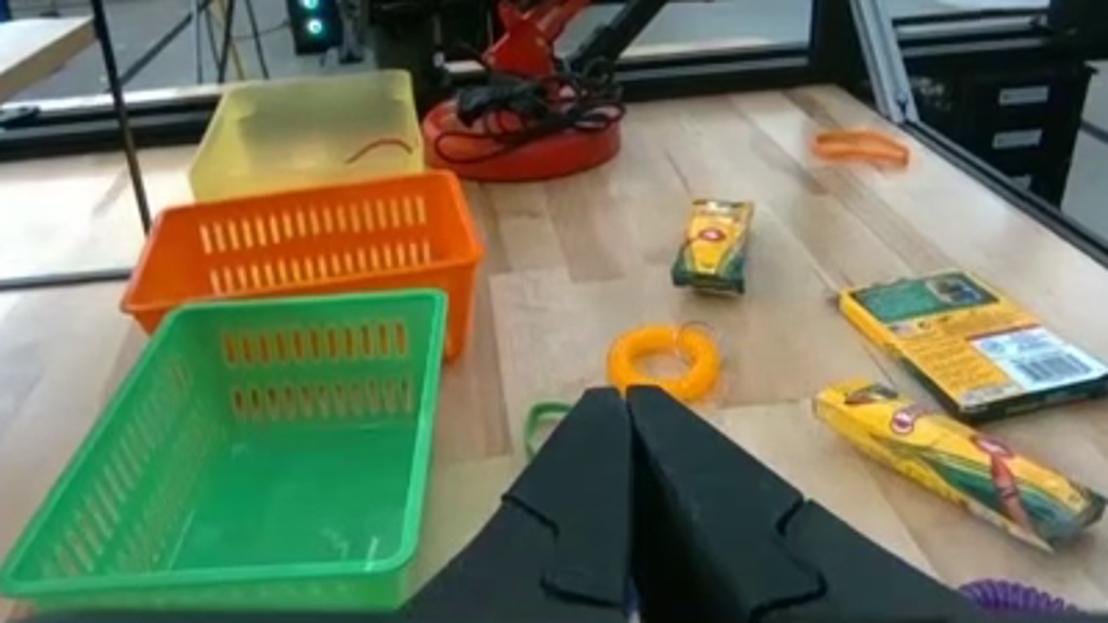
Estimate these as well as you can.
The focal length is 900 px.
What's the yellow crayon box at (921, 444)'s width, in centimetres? 2.5 cm
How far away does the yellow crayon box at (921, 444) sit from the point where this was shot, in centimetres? 31.7 cm
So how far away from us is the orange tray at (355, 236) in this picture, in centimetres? 47.7 cm
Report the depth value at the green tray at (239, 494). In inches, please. 13.6 in
